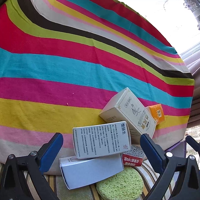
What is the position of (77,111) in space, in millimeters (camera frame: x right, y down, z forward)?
(-37, 18, 154)

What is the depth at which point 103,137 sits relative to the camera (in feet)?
0.344

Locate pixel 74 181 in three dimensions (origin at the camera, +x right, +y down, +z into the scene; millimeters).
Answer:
(-31, 94, 77)

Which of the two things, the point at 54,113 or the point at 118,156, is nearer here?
the point at 118,156

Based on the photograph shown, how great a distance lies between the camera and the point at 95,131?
0.350 feet

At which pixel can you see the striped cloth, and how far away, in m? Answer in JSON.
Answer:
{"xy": [56, 69], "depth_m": 0.162}

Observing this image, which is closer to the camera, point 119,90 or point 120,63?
point 119,90

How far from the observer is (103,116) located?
15.8cm

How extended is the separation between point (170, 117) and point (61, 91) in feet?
1.300

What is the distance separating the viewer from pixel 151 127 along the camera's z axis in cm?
14.8

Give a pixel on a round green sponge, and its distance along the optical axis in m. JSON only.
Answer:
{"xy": [121, 184], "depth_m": 0.097}

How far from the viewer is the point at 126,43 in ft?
1.104

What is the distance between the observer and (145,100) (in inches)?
9.64

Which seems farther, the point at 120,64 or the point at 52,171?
the point at 120,64

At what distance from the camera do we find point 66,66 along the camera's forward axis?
174 mm

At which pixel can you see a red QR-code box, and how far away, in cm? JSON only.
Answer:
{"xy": [133, 155], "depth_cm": 13.5}

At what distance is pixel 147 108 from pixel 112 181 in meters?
0.175

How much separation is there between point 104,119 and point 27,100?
0.450ft

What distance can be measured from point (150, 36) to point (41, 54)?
568 mm

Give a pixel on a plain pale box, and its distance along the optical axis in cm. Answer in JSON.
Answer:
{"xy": [92, 172], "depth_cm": 9.0}

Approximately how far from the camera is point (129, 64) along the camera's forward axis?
27.4 cm

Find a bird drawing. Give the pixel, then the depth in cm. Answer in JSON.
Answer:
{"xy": [134, 110], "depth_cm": 14.1}
